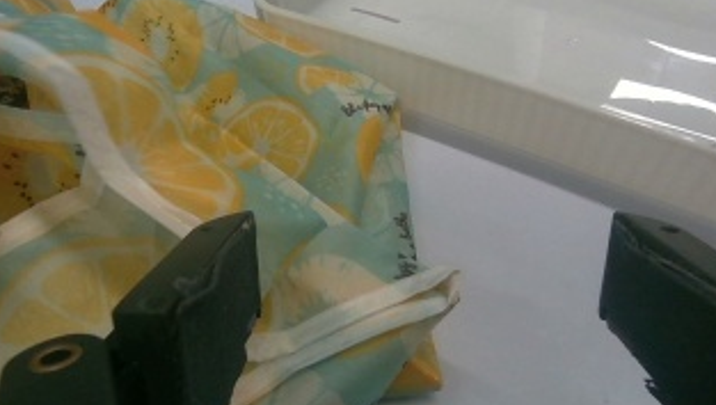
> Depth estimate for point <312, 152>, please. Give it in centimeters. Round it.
20 centimeters.
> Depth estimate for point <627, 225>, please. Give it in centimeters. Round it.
9 centimeters.
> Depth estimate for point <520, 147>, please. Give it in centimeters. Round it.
23 centimeters.
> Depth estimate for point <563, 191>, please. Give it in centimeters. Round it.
22 centimeters.
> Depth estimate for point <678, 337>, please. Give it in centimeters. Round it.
7 centimeters.
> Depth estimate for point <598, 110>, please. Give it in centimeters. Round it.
20 centimeters.
